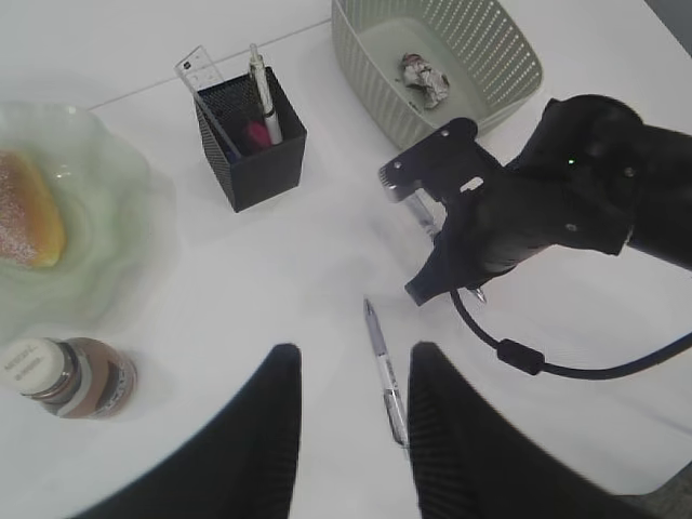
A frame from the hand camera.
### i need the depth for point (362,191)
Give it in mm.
560 mm.

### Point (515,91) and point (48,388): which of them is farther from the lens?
Point (515,91).

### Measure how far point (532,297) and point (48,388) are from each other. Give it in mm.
436 mm.

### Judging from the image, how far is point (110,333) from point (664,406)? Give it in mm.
536 mm.

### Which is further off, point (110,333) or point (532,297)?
Point (532,297).

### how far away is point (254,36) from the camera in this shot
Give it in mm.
602 mm.

